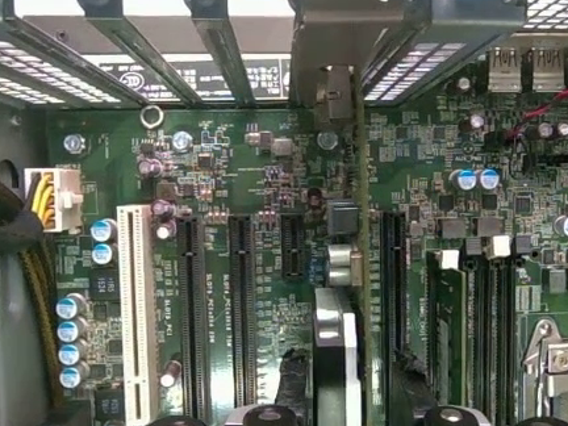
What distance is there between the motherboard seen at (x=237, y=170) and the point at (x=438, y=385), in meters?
roughly 0.12 m

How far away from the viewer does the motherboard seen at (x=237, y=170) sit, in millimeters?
roughly 212 mm

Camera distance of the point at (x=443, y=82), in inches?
roughly 8 in

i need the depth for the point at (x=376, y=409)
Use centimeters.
roughly 21 cm

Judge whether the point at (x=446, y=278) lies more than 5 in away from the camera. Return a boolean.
true

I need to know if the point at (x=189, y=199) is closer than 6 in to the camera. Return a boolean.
false

